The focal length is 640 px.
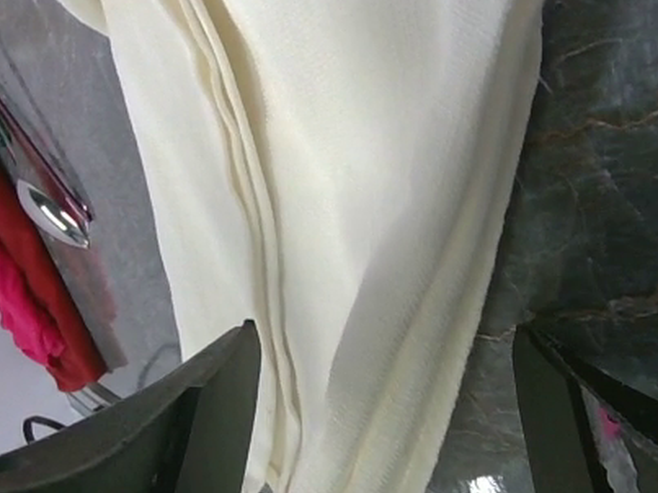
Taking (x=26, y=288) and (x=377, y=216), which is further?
(x=26, y=288)

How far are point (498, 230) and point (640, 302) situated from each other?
0.032 m

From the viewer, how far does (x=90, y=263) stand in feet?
1.498

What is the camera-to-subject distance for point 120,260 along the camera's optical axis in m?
0.395

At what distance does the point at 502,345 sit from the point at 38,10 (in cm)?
28.1

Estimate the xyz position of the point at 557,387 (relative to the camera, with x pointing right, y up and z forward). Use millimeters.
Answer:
(41, -25, 110)

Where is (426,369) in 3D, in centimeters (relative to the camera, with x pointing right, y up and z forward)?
(2.1, -2.7, 13.6)

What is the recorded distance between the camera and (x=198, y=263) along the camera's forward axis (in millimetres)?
236

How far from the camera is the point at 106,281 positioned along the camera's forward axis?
1.452ft

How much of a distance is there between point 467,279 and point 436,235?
1.6cm

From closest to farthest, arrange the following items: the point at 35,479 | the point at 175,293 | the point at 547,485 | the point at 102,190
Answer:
the point at 35,479, the point at 547,485, the point at 175,293, the point at 102,190

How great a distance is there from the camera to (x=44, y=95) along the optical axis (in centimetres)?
37.2

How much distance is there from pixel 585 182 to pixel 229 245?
12.8cm

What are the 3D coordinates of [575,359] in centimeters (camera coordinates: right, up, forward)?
(4.6, -2.1, 11.5)

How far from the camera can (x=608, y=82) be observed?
10.6 centimetres

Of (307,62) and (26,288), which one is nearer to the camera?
(307,62)

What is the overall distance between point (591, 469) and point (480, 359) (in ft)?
0.245

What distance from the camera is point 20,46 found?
36.9 centimetres

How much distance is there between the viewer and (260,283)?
212 mm

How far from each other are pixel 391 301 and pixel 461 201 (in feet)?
0.085

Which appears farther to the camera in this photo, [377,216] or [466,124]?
[377,216]

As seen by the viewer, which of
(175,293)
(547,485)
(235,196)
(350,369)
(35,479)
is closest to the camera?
(35,479)

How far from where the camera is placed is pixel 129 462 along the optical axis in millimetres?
80
